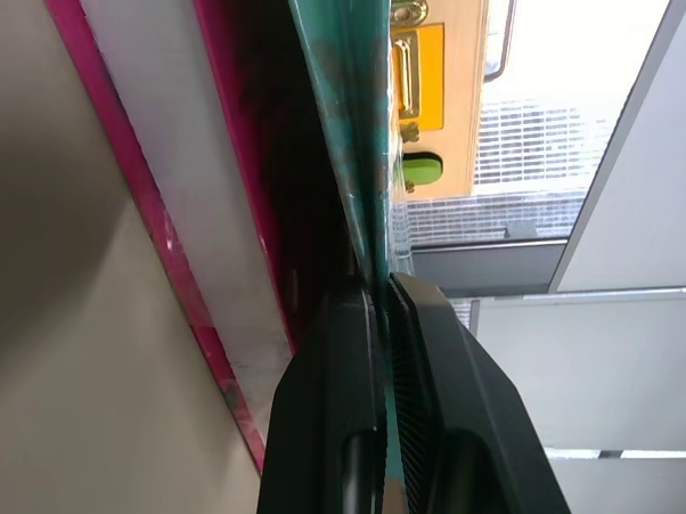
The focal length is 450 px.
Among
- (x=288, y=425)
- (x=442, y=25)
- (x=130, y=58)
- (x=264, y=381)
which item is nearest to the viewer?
(x=288, y=425)

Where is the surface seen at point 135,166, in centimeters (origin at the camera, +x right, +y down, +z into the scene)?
(-4.6, -2.0, 9.8)

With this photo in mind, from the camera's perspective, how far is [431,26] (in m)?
0.320

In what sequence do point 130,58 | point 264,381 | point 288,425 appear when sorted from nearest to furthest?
point 288,425
point 130,58
point 264,381

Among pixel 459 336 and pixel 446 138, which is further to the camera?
pixel 446 138

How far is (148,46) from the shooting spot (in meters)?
0.085

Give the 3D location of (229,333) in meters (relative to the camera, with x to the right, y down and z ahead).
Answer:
(-0.032, 0.021, 0.125)

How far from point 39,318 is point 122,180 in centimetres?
3.5

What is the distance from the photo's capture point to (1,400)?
0.070 metres

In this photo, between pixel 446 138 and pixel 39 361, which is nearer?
pixel 39 361

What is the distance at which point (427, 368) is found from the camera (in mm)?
66

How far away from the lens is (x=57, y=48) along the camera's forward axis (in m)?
0.082

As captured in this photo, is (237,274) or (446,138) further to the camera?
(446,138)

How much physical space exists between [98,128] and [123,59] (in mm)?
15

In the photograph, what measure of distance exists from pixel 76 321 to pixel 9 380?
0.051 feet

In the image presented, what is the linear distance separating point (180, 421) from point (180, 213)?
0.186 ft

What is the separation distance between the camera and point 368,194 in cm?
8.3

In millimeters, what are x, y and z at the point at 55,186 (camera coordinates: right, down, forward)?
(-53, -13, 81)

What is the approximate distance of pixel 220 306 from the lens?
4.71 inches

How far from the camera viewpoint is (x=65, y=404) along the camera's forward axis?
0.082 meters

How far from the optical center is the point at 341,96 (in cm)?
7.6

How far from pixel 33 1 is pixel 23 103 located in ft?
0.062
